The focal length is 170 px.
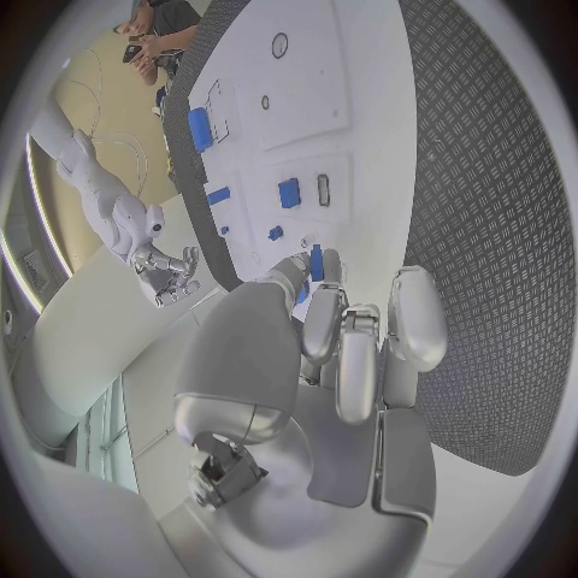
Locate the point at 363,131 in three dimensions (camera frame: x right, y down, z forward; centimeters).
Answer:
(5.3, -9.4, 9.3)

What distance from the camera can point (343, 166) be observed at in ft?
0.384

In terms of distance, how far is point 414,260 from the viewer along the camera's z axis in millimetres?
119

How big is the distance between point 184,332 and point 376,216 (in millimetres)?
1799

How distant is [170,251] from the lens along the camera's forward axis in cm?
123.4

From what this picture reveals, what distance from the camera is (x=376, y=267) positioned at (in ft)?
0.476

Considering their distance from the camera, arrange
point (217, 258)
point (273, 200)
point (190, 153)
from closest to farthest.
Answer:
point (273, 200) < point (190, 153) < point (217, 258)

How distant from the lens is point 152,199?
1.761 m

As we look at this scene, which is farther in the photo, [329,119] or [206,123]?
[206,123]

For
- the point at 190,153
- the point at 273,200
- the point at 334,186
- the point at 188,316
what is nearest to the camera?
the point at 334,186

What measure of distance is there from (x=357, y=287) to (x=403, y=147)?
121mm

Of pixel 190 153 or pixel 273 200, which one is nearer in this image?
pixel 273 200

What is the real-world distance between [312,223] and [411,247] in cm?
10.2

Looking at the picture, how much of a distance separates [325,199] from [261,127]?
102 millimetres

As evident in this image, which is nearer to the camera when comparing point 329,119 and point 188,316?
point 329,119

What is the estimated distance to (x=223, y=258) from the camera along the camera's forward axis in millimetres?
478

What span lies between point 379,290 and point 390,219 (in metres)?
0.063

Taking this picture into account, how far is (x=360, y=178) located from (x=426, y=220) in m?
0.059

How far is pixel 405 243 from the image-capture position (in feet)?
0.377

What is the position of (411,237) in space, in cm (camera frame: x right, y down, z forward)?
(10.0, -3.5, 11.3)

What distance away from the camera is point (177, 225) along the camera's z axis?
1.231 metres

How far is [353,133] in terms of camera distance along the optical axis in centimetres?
9.8

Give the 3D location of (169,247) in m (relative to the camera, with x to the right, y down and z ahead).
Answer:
(-1.102, -0.310, 1.219)
